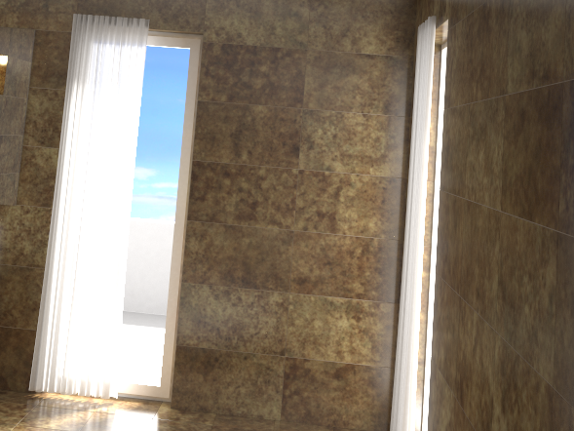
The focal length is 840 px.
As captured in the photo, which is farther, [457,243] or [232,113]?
[232,113]

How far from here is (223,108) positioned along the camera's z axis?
198 inches

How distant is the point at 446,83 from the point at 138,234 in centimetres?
451

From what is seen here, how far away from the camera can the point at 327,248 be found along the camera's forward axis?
510cm

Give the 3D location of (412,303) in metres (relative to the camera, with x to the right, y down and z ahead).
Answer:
(0.59, 0.40, 4.23)

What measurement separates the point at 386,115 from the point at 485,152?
84.1 inches

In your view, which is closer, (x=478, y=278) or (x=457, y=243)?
(x=478, y=278)

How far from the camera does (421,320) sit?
16.1 ft

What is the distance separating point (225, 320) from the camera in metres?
5.14

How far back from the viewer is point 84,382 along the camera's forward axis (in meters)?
5.14

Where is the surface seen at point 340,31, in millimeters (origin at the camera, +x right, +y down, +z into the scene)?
(328, -1090, 4985)

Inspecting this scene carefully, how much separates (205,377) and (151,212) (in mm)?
15943

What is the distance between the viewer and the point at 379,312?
5.12 m

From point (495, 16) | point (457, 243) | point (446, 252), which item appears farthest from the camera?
point (446, 252)

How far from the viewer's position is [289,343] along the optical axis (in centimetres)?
515

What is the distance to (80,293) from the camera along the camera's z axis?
511 centimetres

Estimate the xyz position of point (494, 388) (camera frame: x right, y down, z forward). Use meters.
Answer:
(0.61, 0.50, 2.72)

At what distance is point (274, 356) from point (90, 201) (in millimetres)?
1402

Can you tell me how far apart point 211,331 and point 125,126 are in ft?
4.26

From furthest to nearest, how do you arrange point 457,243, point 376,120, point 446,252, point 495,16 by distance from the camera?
point 376,120, point 446,252, point 457,243, point 495,16

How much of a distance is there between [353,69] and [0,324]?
2.59 metres

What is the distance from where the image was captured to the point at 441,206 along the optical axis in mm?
3777
